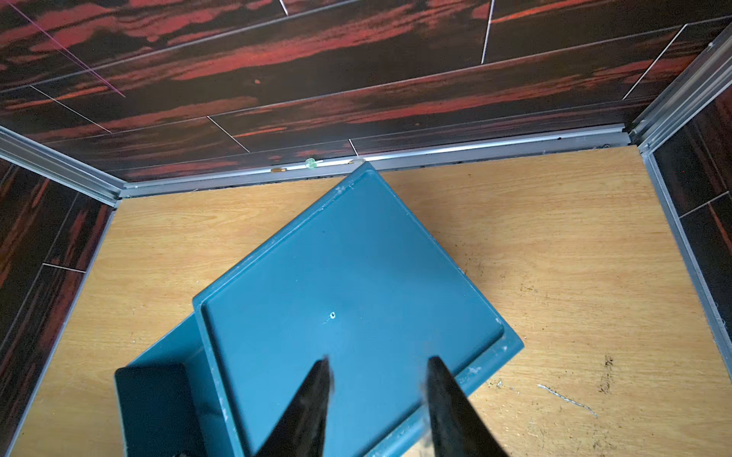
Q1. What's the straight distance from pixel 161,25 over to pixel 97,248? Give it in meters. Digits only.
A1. 0.591

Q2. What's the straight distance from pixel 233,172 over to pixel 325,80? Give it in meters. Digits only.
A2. 0.354

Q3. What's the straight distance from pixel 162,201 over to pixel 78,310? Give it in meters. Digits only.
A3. 0.275

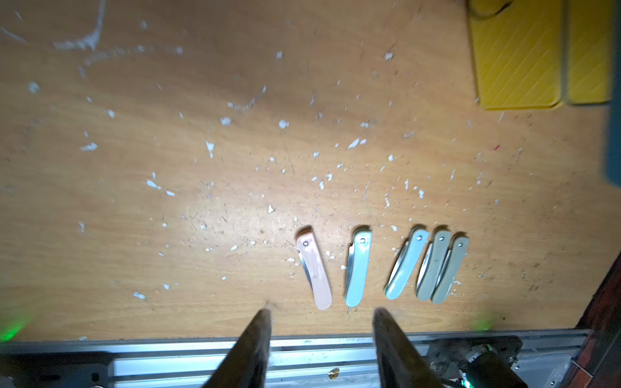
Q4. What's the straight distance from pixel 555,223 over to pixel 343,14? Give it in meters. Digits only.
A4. 0.425

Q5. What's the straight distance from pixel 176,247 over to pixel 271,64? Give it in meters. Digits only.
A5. 0.185

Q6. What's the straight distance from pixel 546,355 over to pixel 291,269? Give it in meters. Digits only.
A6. 0.595

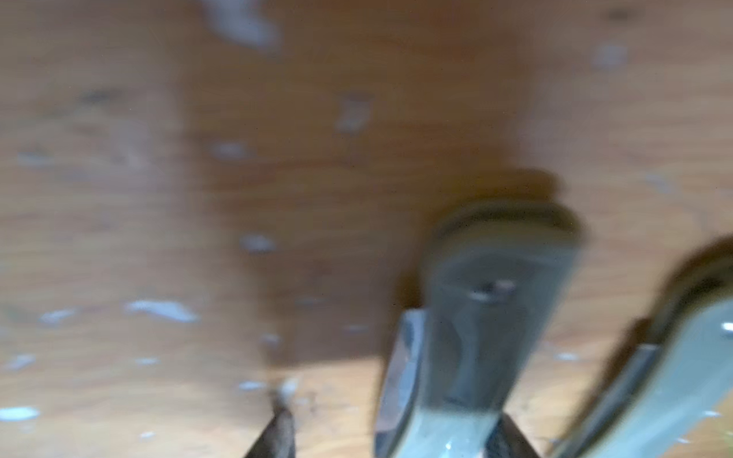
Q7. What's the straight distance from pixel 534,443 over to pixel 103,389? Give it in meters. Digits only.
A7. 0.116

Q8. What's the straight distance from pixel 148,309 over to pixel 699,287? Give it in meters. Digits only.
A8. 0.098

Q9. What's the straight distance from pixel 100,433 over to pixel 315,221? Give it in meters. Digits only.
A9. 0.080

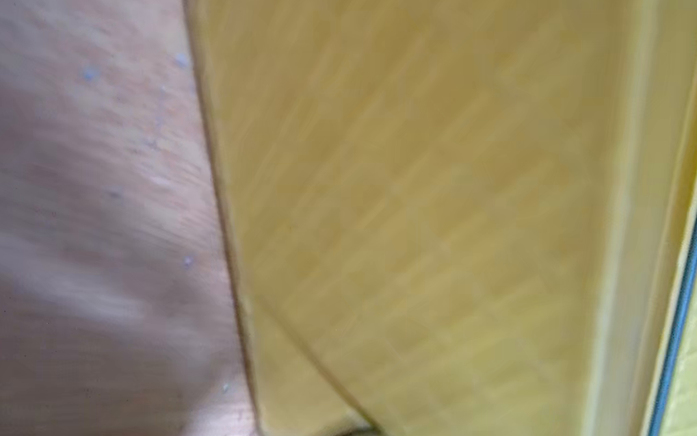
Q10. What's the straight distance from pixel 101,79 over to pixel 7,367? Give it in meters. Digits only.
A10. 0.047

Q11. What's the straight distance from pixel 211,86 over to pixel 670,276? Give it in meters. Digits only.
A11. 0.152

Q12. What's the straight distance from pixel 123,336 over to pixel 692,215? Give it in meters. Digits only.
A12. 0.162

